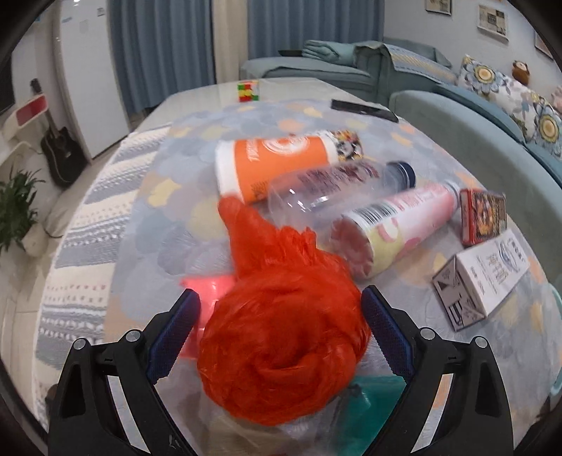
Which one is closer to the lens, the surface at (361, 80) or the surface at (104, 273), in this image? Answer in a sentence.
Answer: Of the surface at (361, 80) and the surface at (104, 273), the lower depth value goes to the surface at (104, 273).
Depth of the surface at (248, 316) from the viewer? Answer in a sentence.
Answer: Looking through the camera, the surface at (248, 316) is about 7.7cm away.
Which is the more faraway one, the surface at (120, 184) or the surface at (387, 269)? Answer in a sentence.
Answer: Between the surface at (387, 269) and the surface at (120, 184), the one that lies farther from the camera is the surface at (120, 184).
